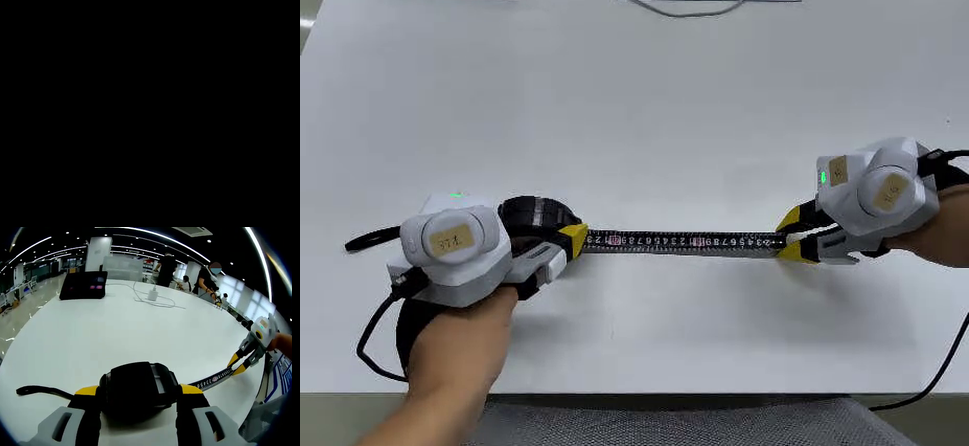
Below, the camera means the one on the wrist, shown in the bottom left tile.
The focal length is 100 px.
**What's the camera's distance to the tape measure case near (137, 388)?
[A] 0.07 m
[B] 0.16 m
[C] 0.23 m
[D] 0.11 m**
A

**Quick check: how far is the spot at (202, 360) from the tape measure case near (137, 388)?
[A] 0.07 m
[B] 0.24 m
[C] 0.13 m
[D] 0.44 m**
B

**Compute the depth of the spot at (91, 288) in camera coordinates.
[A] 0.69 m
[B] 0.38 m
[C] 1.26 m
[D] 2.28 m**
B

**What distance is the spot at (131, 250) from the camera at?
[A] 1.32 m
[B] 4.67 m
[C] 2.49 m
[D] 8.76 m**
B

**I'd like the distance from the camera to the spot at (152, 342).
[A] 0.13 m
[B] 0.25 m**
B

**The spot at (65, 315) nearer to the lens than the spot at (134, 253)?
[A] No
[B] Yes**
B

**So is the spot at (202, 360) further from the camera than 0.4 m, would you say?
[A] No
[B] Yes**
A

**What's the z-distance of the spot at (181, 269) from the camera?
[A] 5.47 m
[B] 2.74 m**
A

